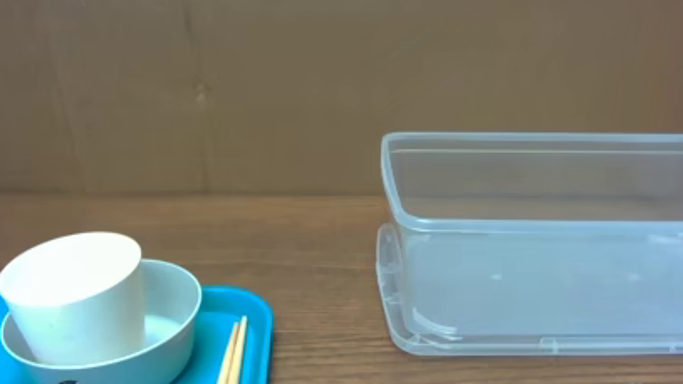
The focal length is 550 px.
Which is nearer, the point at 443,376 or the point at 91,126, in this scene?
the point at 443,376

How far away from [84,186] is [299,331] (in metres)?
0.375

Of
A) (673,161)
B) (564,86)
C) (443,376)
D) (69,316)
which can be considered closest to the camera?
(69,316)

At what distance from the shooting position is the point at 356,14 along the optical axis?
561 mm

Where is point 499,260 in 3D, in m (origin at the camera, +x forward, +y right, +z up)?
(0.354, 0.103, -0.045)

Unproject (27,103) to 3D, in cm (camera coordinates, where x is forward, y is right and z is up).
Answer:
(60.2, -34.4, 9.7)

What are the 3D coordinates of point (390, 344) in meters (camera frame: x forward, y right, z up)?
(0.393, 0.036, -0.112)

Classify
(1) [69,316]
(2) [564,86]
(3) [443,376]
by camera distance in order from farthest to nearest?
(2) [564,86] → (3) [443,376] → (1) [69,316]

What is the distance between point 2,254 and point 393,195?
390 mm

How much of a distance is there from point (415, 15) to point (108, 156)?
14.80 inches

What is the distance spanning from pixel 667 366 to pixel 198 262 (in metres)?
0.386

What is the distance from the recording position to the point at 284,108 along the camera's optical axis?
60.3cm

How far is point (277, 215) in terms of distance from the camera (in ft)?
1.944

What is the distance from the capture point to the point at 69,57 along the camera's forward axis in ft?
1.907

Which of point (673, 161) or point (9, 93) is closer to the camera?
point (673, 161)

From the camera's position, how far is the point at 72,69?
0.586m

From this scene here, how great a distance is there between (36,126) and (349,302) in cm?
42.2

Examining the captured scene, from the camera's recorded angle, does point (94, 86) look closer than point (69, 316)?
No

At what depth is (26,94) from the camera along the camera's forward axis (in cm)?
59.9

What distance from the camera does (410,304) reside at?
38.7 cm

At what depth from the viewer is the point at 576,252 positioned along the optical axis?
35.0 centimetres

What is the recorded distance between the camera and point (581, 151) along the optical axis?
1.634ft

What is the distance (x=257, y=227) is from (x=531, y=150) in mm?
280
